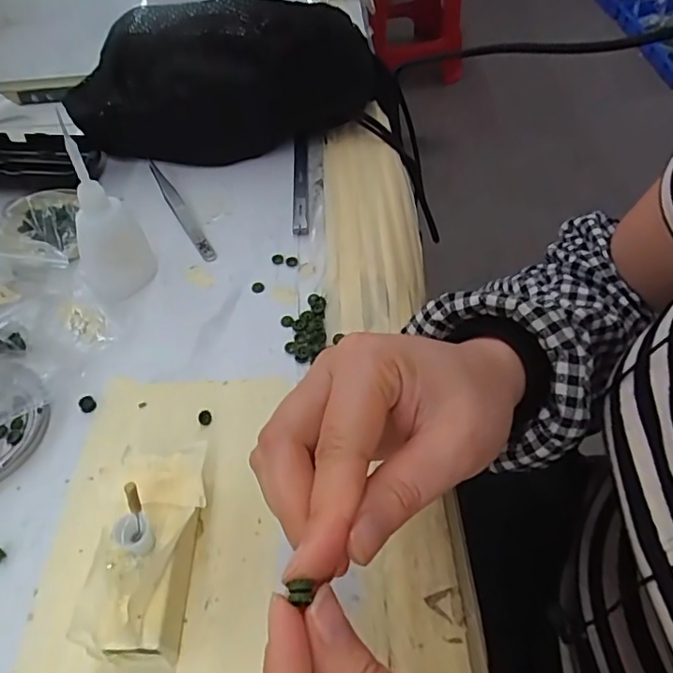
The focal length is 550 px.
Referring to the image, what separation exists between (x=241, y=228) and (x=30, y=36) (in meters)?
0.536

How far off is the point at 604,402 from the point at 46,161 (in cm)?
44.5

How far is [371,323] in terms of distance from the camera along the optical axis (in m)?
0.351

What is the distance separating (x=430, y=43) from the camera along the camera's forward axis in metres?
2.034

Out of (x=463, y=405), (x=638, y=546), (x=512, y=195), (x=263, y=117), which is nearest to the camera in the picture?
(x=463, y=405)

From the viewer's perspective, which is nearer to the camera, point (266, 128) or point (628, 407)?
point (628, 407)

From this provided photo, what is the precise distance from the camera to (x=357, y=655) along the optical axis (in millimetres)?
165

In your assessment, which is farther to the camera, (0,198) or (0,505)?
(0,198)

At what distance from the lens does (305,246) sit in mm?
392

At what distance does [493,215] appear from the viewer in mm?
1697

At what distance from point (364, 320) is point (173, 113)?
0.698ft

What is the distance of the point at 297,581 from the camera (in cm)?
16.8

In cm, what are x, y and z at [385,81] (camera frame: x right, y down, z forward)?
(4.4, -23.0, 48.8)

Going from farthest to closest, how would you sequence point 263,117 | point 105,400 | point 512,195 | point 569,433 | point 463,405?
point 512,195, point 263,117, point 105,400, point 569,433, point 463,405

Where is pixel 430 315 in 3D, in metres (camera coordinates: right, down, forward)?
(0.051, -0.012, 0.305)

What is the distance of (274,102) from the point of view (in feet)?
1.406

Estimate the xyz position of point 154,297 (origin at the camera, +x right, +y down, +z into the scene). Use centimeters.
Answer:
(-12.2, -2.7, 36.4)

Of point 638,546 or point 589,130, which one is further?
point 589,130

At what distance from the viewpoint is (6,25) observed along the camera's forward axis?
2.079ft

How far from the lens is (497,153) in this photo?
5.548 ft

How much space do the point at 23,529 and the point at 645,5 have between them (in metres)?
2.743

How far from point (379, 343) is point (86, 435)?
0.612 ft
